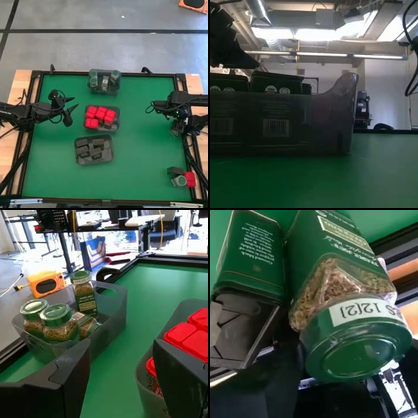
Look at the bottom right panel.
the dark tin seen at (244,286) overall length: 11 cm
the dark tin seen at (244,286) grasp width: 3 cm
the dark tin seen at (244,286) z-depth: 10 cm
